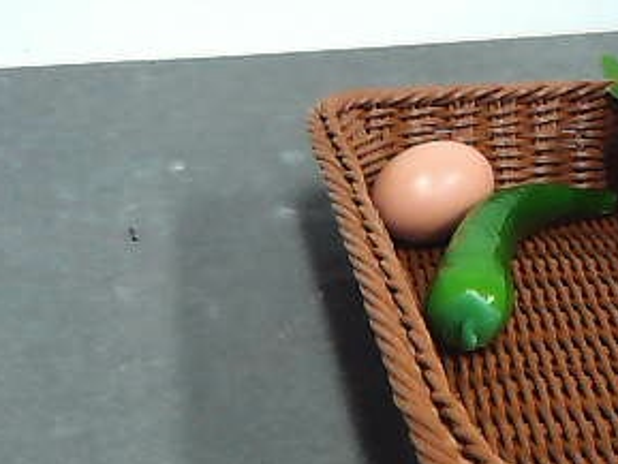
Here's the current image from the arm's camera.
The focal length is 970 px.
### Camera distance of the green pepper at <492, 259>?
36 centimeters.

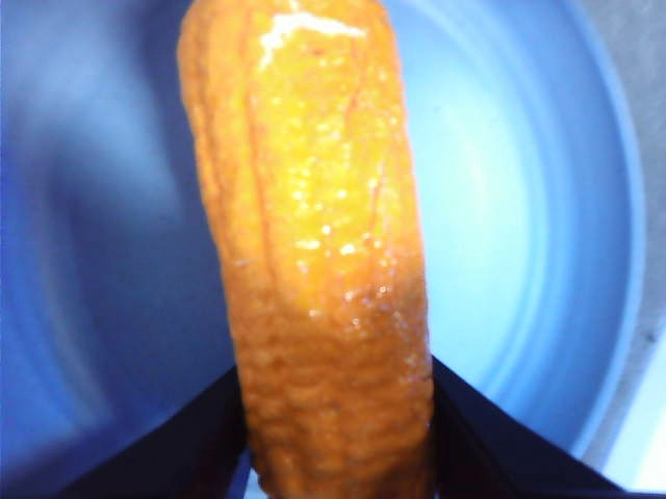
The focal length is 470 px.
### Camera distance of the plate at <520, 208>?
19 centimeters.

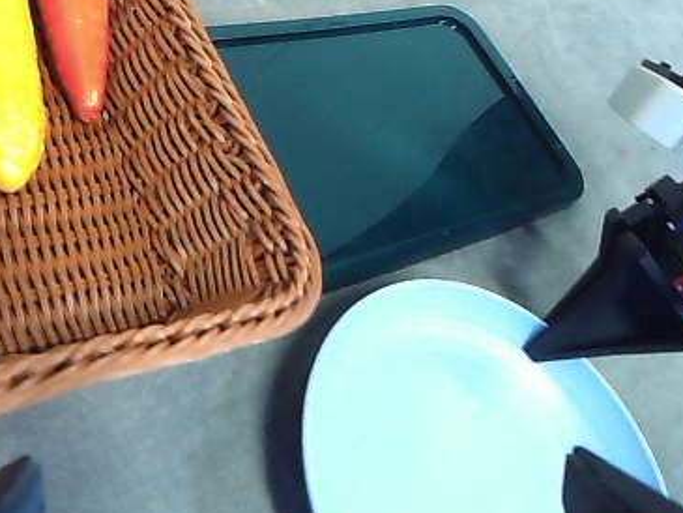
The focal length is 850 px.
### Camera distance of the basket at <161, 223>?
37 centimeters.

